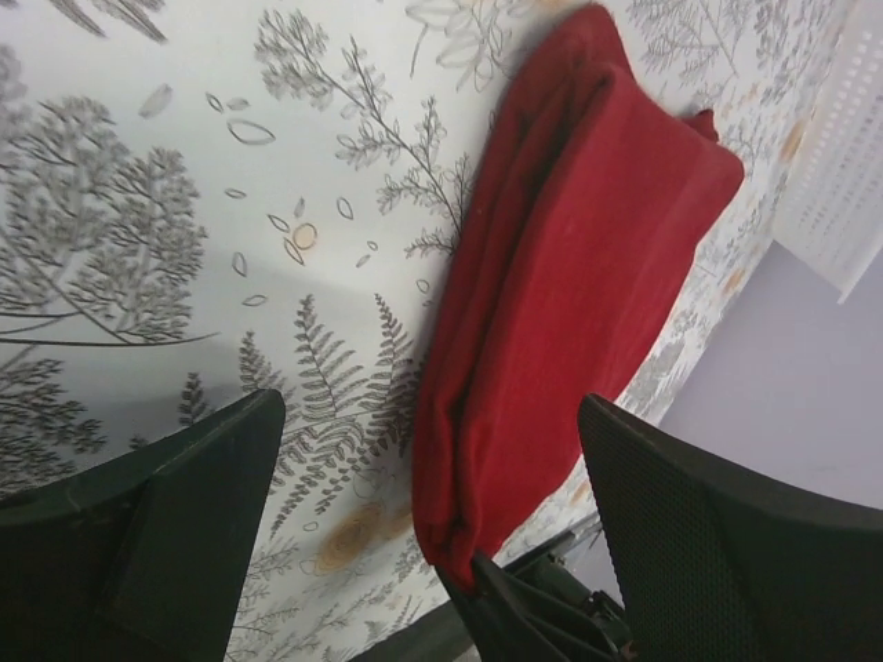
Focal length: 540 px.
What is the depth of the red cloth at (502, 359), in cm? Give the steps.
True size ≈ 19.0 cm
Opposite edges: (414, 521), (646, 97)
Size in pixels = √((646 - 414)² + (521 - 97)²) = 483 px
Depth = focal length · true size / size in pixels = 540 · 19.0 / 483 = 21.2 cm
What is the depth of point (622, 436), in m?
0.114
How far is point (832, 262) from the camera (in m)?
0.567
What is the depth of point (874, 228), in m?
0.503
